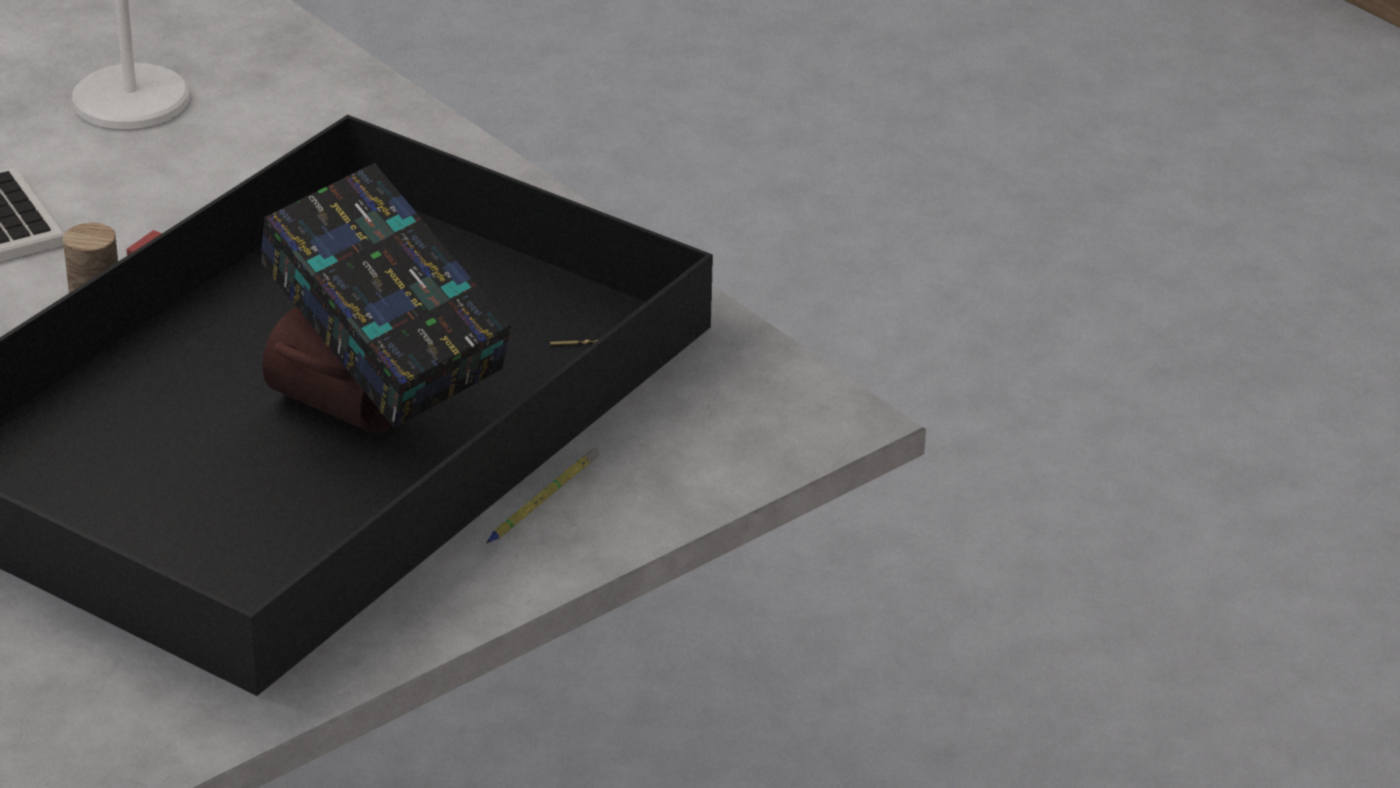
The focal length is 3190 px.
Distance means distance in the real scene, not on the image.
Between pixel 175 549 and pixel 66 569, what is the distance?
0.333ft

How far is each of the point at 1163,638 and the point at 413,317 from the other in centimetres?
121.8

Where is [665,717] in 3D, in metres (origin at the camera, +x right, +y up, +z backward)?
(-0.036, -0.337, -3.320)

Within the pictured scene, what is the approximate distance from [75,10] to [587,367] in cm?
88.2

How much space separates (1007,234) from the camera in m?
4.106

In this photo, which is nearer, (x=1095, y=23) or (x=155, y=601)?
(x=155, y=601)

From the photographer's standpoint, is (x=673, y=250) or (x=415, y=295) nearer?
(x=415, y=295)

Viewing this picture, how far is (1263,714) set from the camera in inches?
131.70

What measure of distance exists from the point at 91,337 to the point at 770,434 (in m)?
0.579

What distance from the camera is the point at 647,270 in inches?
108.80

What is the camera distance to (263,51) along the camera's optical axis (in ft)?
10.295

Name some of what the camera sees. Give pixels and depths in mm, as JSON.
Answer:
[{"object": "box", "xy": [384, 294], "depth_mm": 2531}]

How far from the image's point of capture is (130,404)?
264.1cm

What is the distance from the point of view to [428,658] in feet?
7.834

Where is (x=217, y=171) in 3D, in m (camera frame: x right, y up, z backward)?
(-0.447, 0.206, -2.951)

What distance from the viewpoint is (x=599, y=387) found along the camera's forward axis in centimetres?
262.7

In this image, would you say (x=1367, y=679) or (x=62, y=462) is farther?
(x=1367, y=679)

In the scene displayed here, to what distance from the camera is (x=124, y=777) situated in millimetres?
2273
